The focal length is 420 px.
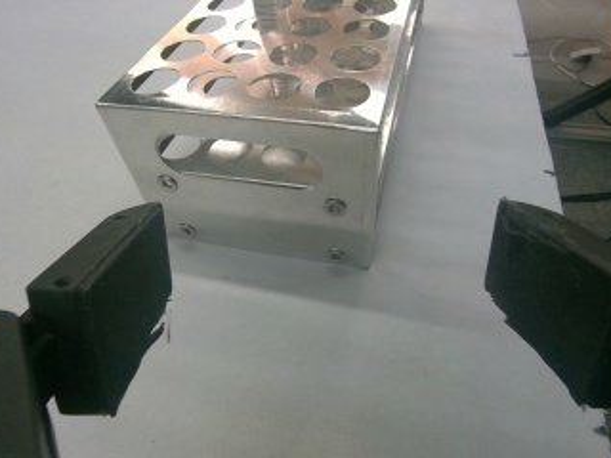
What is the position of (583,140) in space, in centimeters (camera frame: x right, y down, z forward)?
(85.2, -27.3, 127.7)

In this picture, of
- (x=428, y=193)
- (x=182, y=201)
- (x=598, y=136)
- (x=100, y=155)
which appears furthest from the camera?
(x=598, y=136)

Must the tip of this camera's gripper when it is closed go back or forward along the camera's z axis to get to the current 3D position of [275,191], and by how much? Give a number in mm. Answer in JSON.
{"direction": "forward", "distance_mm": 46}

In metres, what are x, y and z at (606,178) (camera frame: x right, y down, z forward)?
(0.845, -0.143, 1.171)

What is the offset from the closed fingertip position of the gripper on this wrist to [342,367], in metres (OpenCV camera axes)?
(0.007, 0.044, 0.040)

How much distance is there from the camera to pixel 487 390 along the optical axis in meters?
0.14

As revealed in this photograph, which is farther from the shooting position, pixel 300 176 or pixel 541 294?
pixel 300 176

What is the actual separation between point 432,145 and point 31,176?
0.759 feet

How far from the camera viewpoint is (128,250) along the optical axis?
3.14 inches

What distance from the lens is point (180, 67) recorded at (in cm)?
16.2

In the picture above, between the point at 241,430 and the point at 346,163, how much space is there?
0.318 feet

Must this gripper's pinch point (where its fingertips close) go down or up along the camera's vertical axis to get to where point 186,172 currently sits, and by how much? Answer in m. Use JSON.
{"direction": "up", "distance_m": 0.029}

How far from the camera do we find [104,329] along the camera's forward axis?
71 mm

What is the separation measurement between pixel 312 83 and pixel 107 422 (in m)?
0.14

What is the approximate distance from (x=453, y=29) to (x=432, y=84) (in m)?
0.08

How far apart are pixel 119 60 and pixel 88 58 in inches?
1.17

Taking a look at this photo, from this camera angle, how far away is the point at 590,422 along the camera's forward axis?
13.6 centimetres

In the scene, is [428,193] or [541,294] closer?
[541,294]

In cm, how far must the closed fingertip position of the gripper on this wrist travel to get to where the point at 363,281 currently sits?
6.8

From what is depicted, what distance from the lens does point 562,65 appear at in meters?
1.55

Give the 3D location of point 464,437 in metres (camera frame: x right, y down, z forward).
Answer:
(0.052, 0.068, 0.135)

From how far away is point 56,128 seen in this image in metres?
0.27

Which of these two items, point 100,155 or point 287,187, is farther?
point 100,155

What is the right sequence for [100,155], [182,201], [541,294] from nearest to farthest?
[541,294] < [182,201] < [100,155]

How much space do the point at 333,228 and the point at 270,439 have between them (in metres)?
0.08

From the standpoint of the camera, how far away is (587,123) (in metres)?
1.31

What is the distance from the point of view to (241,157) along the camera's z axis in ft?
0.56
